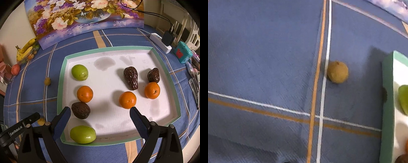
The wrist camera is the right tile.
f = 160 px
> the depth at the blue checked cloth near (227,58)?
16 cm.
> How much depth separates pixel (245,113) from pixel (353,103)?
4 cm.
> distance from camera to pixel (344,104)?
17 cm.
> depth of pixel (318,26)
22 cm.
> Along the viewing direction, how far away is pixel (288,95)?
16 cm.
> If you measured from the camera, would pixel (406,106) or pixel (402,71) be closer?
Pixel (406,106).
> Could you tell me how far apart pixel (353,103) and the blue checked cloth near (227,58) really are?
15 cm.
